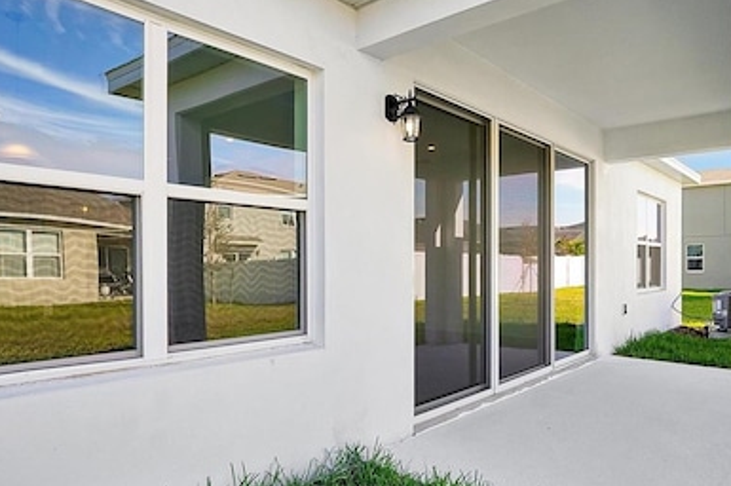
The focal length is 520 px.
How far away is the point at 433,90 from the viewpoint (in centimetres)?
443

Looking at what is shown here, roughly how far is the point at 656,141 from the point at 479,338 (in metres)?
4.26

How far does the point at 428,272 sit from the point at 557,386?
2.23m

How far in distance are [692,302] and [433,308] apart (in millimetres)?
14539

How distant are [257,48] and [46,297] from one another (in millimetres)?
1825

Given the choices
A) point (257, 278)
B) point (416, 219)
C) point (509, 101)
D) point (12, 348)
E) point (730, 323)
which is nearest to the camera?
point (12, 348)

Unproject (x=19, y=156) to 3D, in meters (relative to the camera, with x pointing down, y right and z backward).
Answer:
(-0.38, -1.53, -2.51)

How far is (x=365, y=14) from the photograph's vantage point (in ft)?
12.1

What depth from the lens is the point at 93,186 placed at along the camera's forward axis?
2.70 metres

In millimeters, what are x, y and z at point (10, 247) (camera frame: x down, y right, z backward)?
(26, -1564, -2491)

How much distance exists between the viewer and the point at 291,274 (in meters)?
3.55

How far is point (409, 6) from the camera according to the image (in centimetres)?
340

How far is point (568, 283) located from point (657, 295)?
4187mm

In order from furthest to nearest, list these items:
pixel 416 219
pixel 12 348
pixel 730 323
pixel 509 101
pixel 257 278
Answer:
pixel 730 323 > pixel 509 101 > pixel 416 219 > pixel 257 278 > pixel 12 348

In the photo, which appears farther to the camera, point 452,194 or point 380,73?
point 452,194

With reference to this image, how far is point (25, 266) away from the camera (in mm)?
2547

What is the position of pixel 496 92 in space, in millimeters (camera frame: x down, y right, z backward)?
(-1518, 1351, -5157)

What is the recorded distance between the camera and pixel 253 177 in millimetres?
3350

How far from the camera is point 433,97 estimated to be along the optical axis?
455cm

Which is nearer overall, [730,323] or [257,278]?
[257,278]

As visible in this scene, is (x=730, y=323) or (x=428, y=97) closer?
(x=428, y=97)

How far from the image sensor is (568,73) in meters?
5.16

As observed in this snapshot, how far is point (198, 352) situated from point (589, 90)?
4.95 metres
